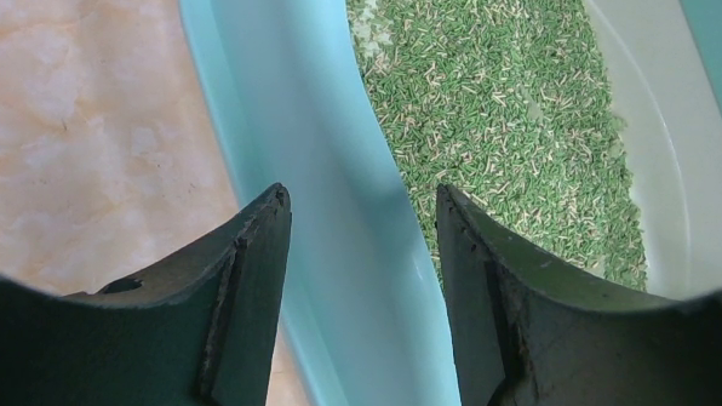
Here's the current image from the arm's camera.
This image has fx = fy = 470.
would 20 cm of forward travel leave the gripper short of the litter located at column 488, row 87
Nope
Is the litter located at column 488, row 87 left or right of the gripper, and by how much?
Should be 8.7 cm right.
